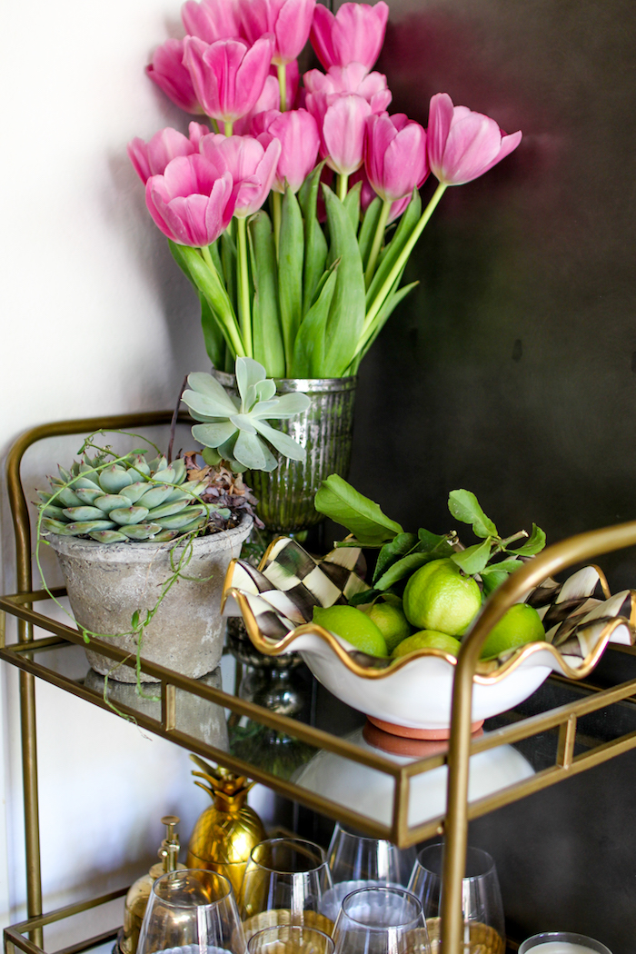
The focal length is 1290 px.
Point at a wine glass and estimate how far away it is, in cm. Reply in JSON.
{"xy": [284, 885], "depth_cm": 104.6}
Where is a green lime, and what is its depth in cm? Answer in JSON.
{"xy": [442, 598], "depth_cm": 94.4}
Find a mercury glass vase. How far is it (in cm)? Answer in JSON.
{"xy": [317, 444], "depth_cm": 113.8}
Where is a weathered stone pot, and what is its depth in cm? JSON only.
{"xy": [140, 590], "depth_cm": 102.1}
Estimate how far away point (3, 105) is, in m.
1.111
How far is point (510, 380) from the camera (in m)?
1.139
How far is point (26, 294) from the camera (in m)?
1.149
